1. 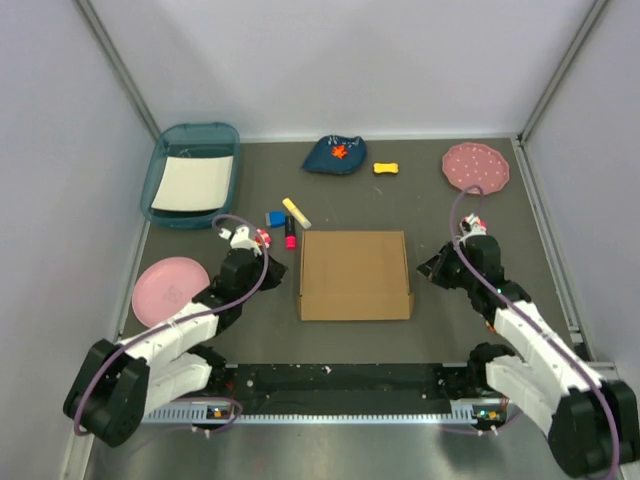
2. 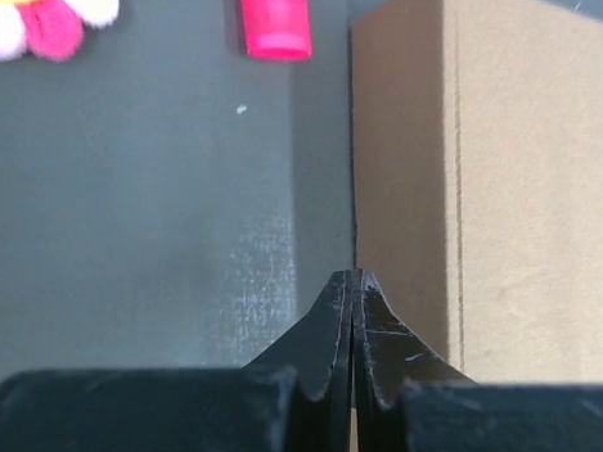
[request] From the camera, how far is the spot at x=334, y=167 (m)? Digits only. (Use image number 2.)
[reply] 0.216
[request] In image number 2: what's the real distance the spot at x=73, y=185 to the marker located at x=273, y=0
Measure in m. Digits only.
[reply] 0.097
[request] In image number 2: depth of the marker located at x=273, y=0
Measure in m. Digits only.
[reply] 0.187
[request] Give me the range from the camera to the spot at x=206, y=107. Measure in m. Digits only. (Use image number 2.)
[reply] 0.191
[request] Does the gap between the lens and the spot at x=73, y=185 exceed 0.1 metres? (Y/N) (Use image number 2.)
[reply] Y
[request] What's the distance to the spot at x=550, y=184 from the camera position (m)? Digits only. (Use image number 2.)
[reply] 0.184
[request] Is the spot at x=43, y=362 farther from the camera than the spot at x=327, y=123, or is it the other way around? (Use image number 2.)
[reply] spot at x=327, y=123
